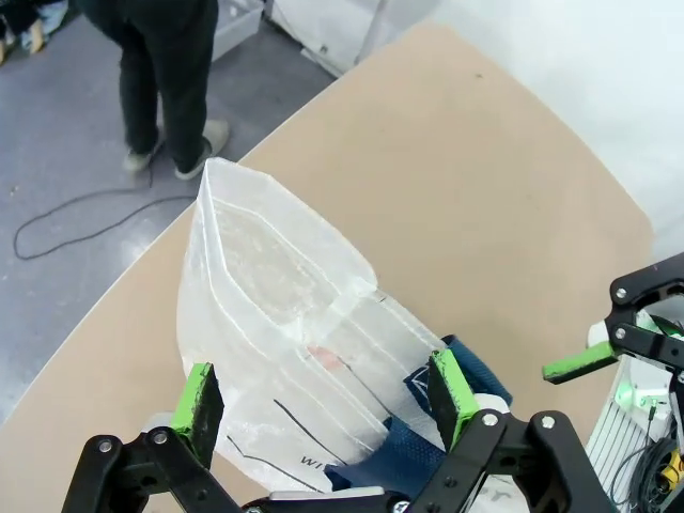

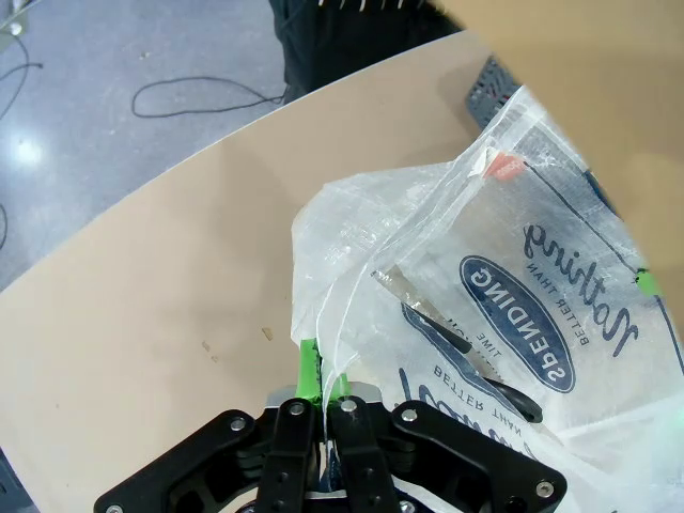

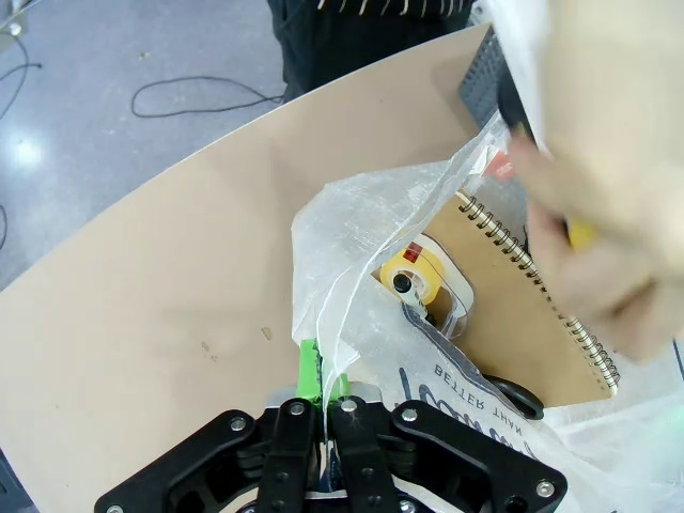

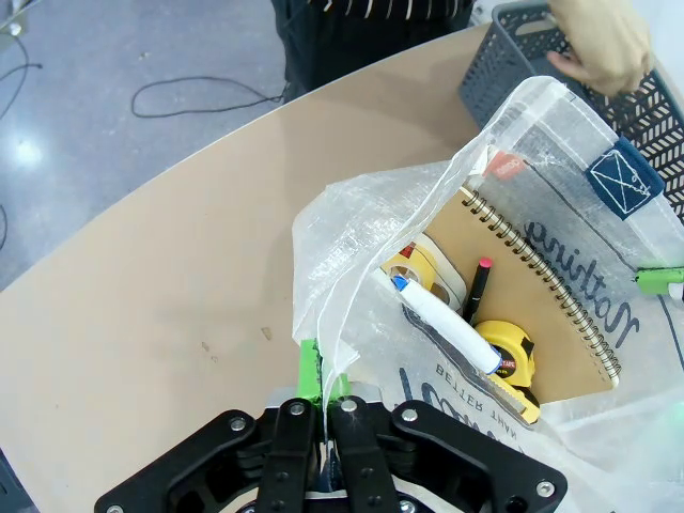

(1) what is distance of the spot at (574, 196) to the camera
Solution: It's 20.1 cm away.
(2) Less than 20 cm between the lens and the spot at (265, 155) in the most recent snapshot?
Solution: no
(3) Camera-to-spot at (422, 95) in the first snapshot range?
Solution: Around 54.2 cm.
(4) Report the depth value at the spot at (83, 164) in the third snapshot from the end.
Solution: Its depth is about 123.1 cm.
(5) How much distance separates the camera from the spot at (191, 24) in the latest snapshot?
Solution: 136.5 cm, roughly.
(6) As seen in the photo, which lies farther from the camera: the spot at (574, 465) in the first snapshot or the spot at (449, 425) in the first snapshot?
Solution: The more distant is the spot at (449, 425) in the first snapshot.
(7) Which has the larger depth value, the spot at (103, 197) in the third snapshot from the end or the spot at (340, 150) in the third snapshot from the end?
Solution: The spot at (103, 197) in the third snapshot from the end is more distant.
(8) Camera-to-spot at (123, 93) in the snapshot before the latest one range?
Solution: Close to 128.5 cm.
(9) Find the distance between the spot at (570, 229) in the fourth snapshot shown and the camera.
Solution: Approximately 22.6 cm.
